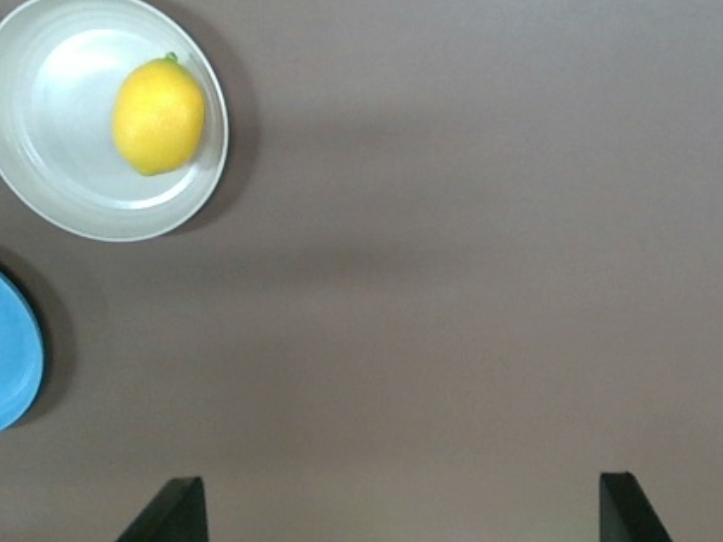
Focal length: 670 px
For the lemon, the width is 7.0 cm.
